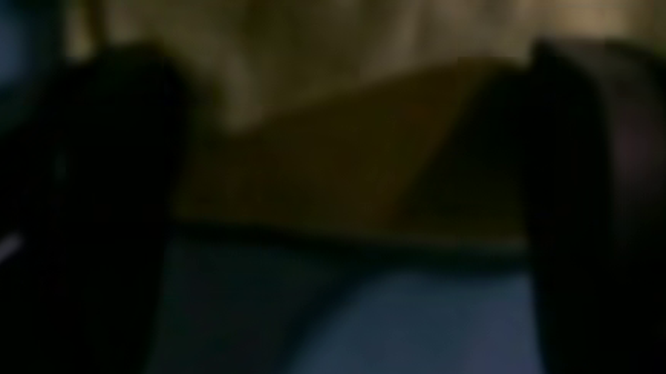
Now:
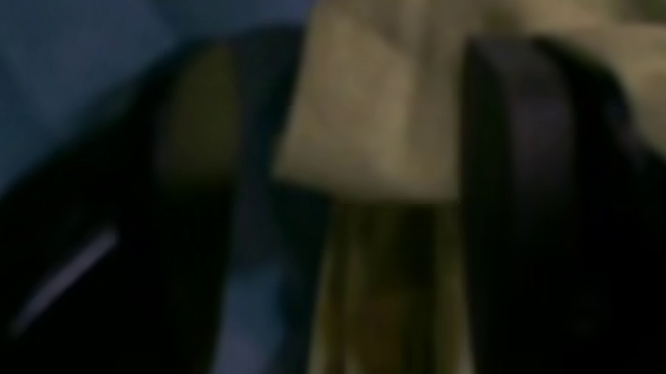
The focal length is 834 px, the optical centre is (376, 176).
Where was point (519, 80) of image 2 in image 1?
on the gripper
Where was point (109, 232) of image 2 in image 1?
on the gripper
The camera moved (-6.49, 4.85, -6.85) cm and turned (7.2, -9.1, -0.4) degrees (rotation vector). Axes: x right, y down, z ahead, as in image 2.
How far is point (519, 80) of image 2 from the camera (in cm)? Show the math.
In image 1: it moves with the camera, so can't triangulate
Depth by eye ≈ 8.8 cm
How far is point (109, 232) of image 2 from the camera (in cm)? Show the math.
In image 1: it moves with the camera, so can't triangulate
Depth by eye ≈ 8.1 cm
